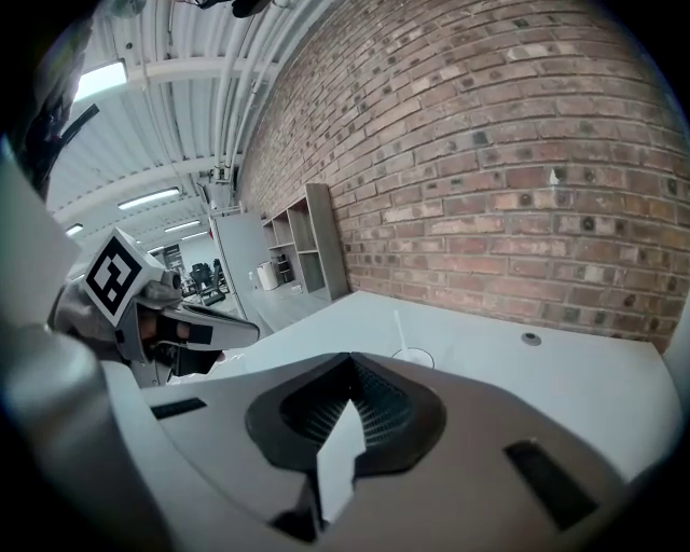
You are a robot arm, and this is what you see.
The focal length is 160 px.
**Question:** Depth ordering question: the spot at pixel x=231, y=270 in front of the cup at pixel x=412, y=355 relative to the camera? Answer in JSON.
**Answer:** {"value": false}

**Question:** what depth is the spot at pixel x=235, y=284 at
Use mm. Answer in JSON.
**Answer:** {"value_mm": 1496}

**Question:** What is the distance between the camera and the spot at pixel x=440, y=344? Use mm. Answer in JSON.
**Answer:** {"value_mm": 383}

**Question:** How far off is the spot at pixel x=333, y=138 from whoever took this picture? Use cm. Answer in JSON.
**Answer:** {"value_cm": 62}

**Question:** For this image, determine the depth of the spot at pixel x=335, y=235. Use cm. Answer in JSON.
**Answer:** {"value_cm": 82}

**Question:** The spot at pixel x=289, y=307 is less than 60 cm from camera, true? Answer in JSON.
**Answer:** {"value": false}

